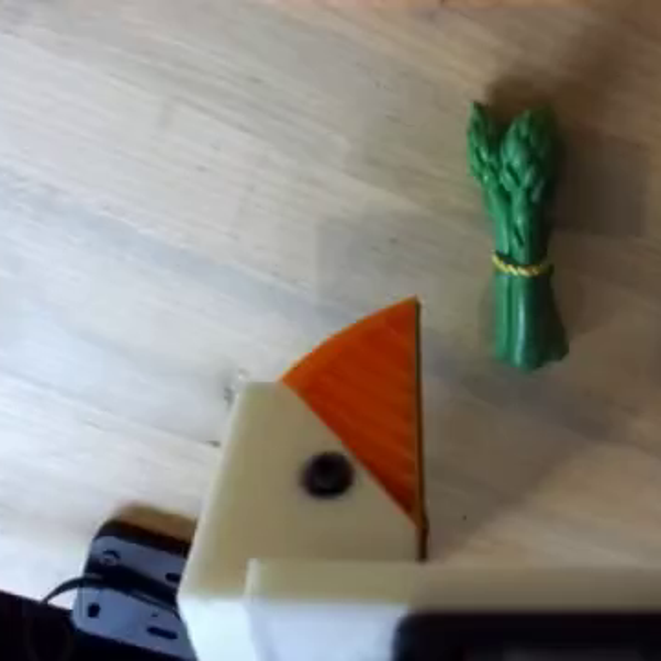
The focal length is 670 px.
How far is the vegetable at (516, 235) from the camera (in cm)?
24.0
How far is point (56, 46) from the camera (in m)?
0.238
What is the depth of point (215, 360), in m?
0.277
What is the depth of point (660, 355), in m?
0.271
